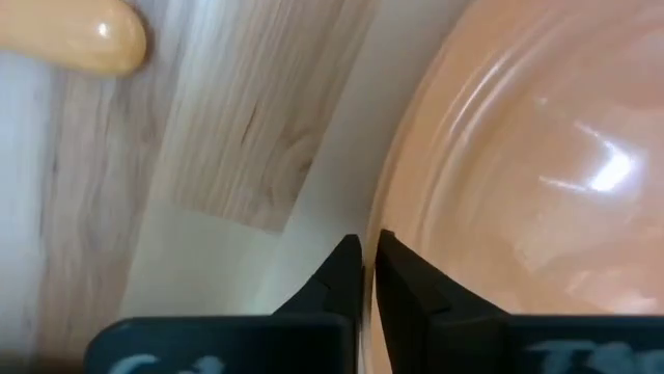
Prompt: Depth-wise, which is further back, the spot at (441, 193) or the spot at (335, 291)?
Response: the spot at (441, 193)

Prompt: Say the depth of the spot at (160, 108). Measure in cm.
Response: 9.5 centimetres

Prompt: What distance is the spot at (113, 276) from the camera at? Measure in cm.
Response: 11.6 centimetres

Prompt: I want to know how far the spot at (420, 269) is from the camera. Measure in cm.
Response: 7.8 centimetres

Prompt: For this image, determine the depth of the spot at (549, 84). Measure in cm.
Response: 10.7 centimetres

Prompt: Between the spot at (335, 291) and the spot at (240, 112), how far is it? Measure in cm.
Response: 6.0 centimetres

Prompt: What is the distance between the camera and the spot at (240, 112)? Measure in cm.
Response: 9.8 centimetres

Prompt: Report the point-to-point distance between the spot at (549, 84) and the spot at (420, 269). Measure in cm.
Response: 7.7 centimetres

